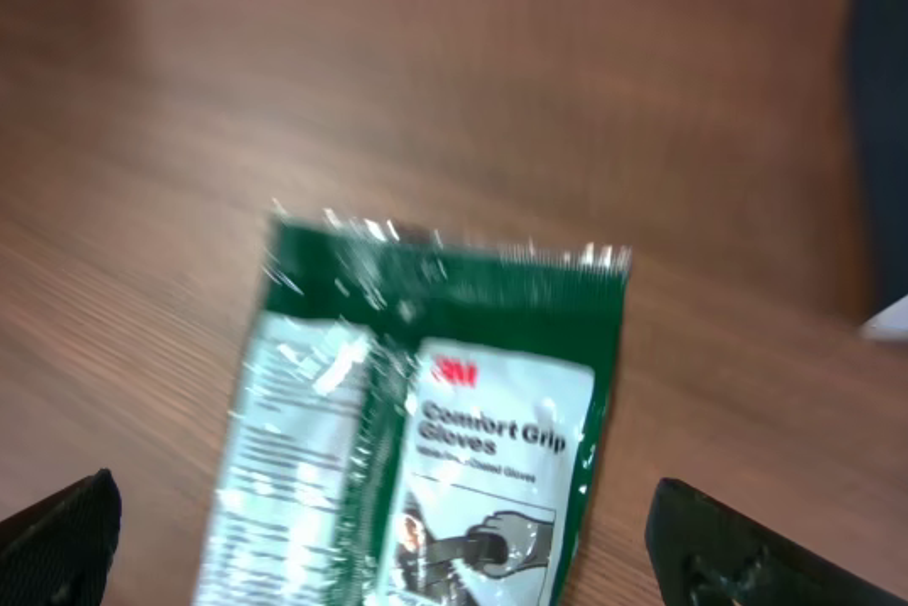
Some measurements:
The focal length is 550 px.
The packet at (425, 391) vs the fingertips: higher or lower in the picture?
Higher.
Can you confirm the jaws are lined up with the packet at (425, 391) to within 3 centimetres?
Nope.
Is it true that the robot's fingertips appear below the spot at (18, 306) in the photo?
Yep.
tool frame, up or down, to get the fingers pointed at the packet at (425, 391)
Down.
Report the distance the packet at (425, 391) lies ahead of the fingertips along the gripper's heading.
Approx. 94 millimetres.
